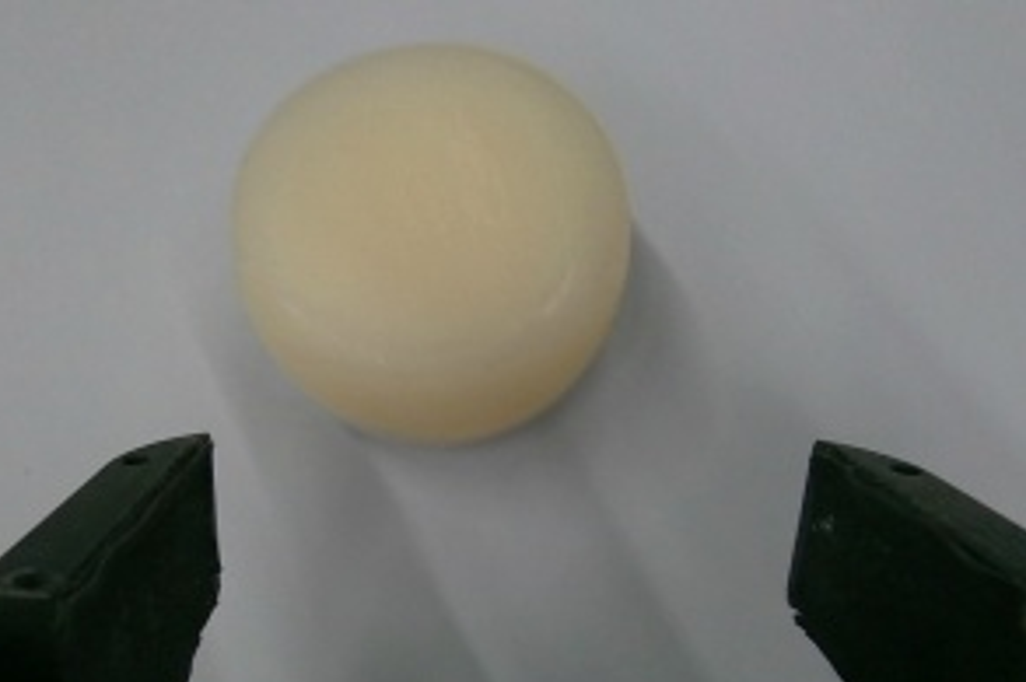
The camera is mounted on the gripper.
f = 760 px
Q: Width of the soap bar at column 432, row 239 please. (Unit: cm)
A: Around 6.1 cm across.
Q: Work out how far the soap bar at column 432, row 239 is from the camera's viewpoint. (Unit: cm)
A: About 11.3 cm from the camera.
